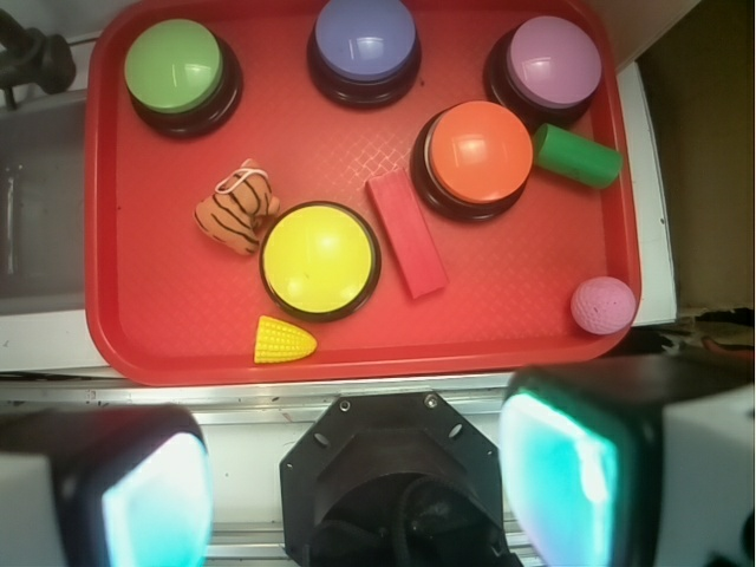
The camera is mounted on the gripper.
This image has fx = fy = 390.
### What does the orange striped plush toy at 235,209 measure across, in centimetres?
5.2 cm

### I'd like to know the width of the glossy orange button at 477,154. In centimetres, please.
7.5 cm

### What depth does the camera see the glossy orange button at 477,154 at, in centimetres?
25.9 cm

